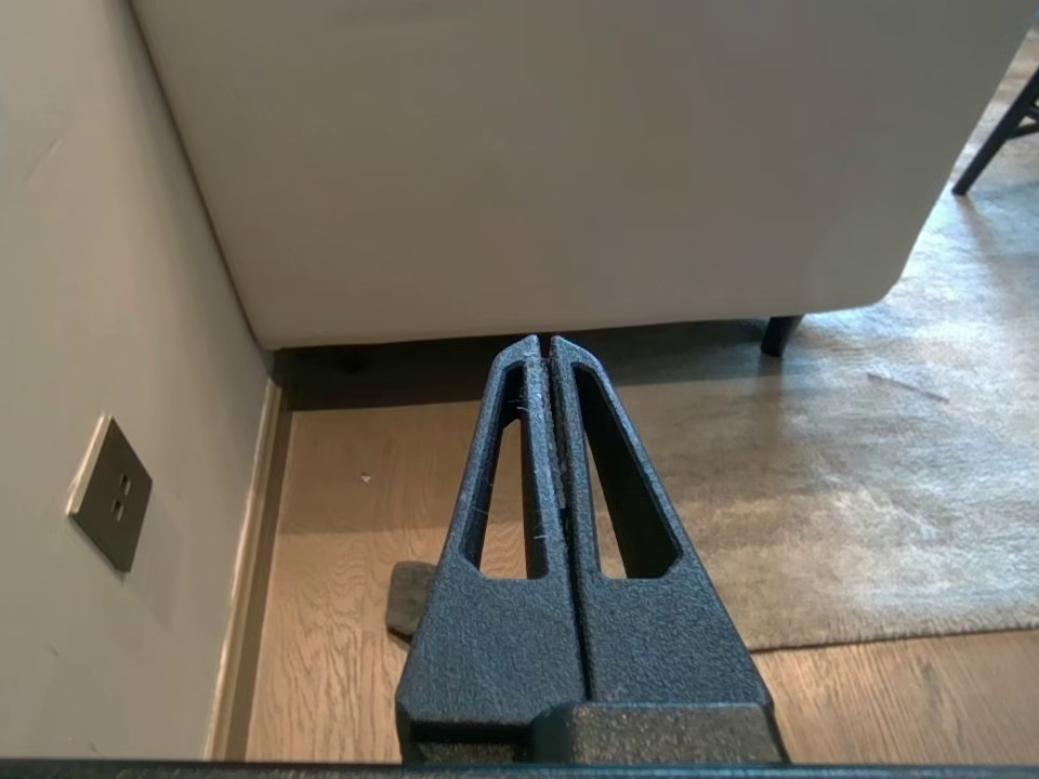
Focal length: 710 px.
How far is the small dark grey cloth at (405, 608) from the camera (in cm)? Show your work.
Actual span ≈ 8.2 cm
Opposite edges: (400, 636), (415, 562)
Apparent span = √((415 - 400)² + (636 - 562)²) = 76 px
Depth = focal length × actual span / apparent span = 710 × 8.2 / 76 = 76.6 cm
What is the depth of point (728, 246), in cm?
84.8
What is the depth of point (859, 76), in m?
0.699
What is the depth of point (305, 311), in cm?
86.7
